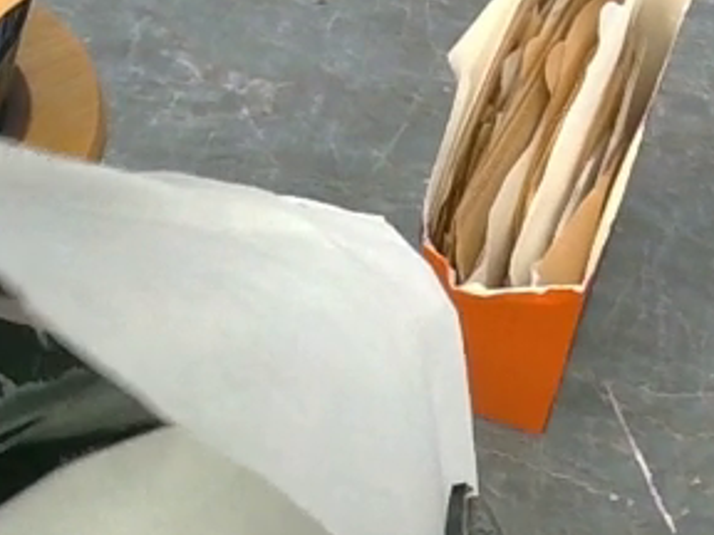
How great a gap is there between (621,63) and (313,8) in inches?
8.63

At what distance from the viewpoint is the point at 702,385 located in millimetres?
441

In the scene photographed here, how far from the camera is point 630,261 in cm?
47.0

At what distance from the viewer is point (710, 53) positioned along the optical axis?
1.716 feet

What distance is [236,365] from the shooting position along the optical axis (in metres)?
0.11

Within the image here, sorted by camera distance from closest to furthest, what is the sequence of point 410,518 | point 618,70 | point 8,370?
point 8,370
point 410,518
point 618,70

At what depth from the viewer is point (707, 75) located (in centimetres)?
51.8

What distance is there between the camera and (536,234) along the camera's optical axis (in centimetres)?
33.6

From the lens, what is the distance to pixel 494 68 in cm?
36.2

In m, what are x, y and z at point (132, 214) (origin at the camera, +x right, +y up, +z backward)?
(-0.023, 0.005, -0.114)

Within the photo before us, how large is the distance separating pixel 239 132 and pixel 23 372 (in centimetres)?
42.5

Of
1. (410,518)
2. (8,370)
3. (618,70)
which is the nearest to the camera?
(8,370)

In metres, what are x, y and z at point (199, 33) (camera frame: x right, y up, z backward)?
(-0.073, 0.110, -0.540)

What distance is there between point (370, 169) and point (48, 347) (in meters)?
0.41

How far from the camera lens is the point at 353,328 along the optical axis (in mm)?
126

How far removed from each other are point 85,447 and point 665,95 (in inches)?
17.33

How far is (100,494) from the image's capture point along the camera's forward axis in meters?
0.15

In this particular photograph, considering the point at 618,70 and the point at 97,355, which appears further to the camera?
the point at 618,70

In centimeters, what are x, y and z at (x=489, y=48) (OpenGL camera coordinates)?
(4.5, 7.2, -36.3)

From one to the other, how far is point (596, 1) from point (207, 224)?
0.942 ft

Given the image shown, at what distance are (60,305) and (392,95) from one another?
0.43 m

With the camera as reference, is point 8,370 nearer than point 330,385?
Yes
